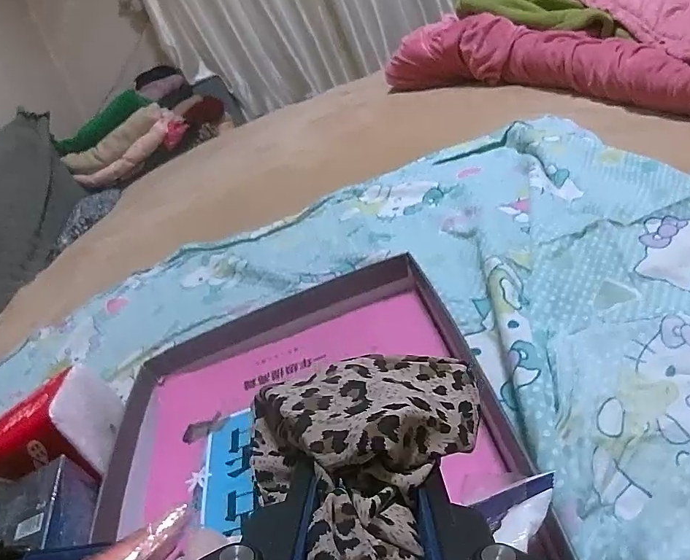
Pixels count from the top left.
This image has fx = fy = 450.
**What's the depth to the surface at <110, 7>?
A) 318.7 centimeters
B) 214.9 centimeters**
B

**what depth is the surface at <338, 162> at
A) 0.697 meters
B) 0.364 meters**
A

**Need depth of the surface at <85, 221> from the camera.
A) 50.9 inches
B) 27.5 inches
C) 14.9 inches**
A

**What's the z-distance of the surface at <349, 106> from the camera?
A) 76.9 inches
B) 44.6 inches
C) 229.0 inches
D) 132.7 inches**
B

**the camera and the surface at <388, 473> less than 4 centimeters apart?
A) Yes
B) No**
B

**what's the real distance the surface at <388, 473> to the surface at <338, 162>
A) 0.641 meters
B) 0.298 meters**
A

